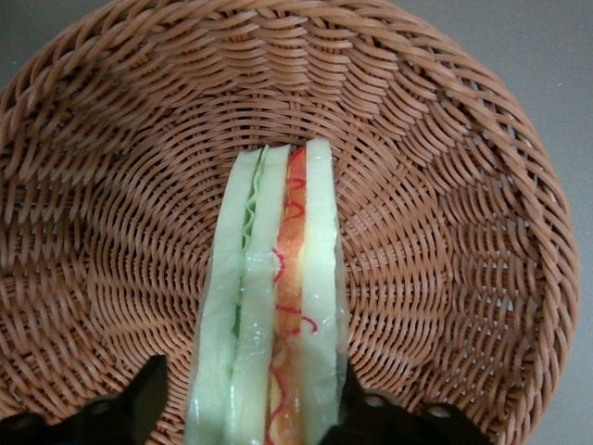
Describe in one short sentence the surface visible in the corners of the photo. It is a plain, smooth grey surface.
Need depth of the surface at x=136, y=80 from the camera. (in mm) 166
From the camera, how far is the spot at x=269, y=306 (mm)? 126
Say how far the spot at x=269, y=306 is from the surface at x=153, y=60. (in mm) 120
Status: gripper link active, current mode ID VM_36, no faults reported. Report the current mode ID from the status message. VM_36
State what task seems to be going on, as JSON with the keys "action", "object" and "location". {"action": "picking up or placing", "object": "sandwich", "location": "wicker basket"}
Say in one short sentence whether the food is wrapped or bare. It is in clear plastic wrapping.
